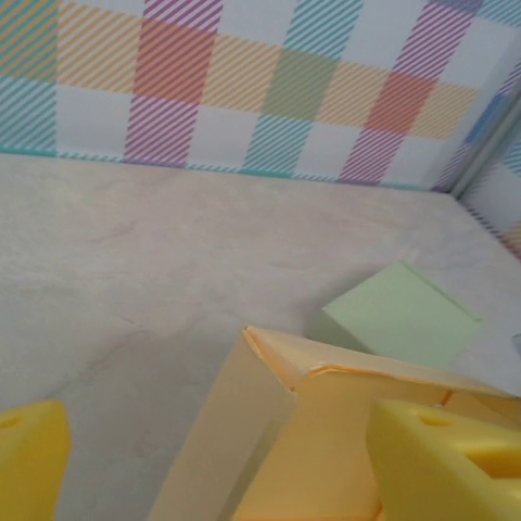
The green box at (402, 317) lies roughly 353 millimetres from the fingertips.
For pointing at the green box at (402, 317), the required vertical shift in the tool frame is down.
